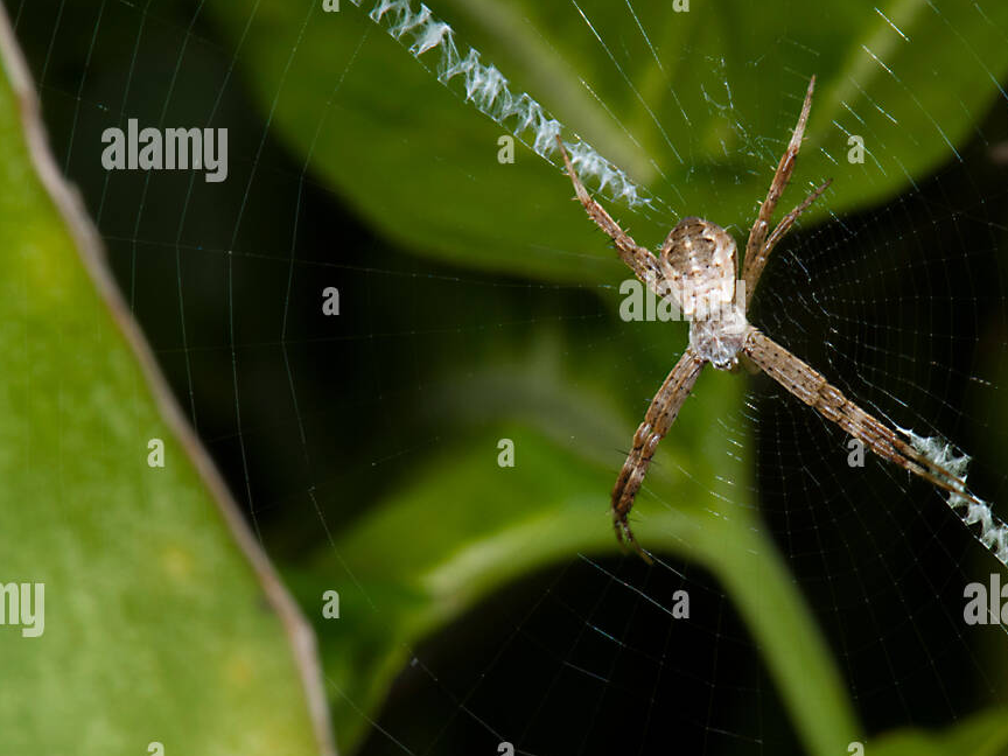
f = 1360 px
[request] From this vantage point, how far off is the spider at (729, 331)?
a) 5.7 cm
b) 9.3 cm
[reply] b
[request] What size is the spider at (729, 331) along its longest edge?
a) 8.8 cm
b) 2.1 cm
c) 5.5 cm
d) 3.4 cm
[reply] d
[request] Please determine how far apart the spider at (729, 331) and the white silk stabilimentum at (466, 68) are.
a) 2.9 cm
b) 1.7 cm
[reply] a
